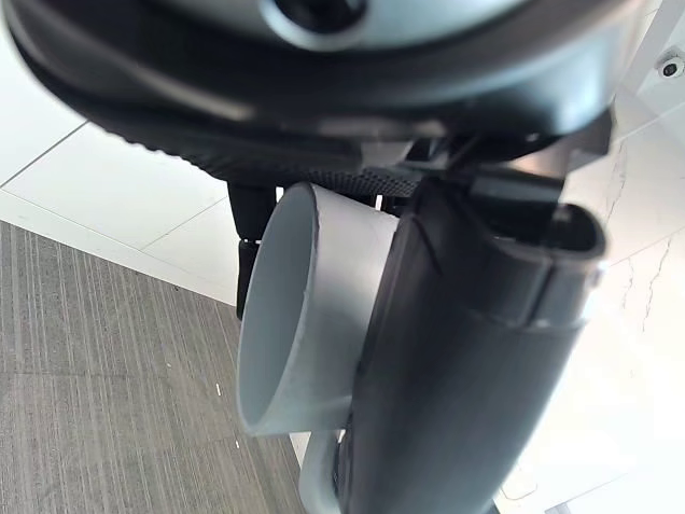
Please compute the straight-line distance between the point at (315, 381) and the point at (602, 103). [m] 0.08
Need the farther of the point at (602, 103) and the point at (339, 370) from the camera. point at (339, 370)
Work out how far the point at (555, 189) is from the camera's viewpoint. [m] 0.06
I'm checking: the point at (315, 381) further than 0.05 m from the camera? (Y/N) Y.
distance from camera to the point at (459, 157)? [m] 0.06
What's the camera depth reading for the point at (246, 363)? [m] 0.14
What's the range from the camera to the point at (308, 448)? [m] 0.09
